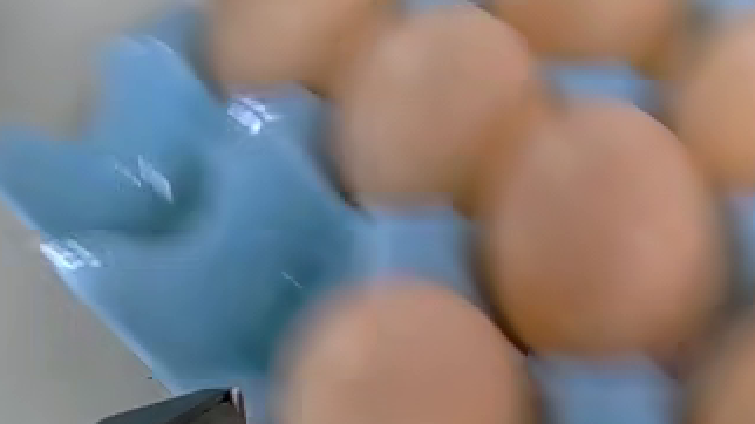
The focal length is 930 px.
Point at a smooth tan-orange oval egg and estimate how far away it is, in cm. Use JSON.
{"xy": [603, 237], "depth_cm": 16.3}
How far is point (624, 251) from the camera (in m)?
0.162
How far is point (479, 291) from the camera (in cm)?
17.6
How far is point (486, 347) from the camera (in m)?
0.159
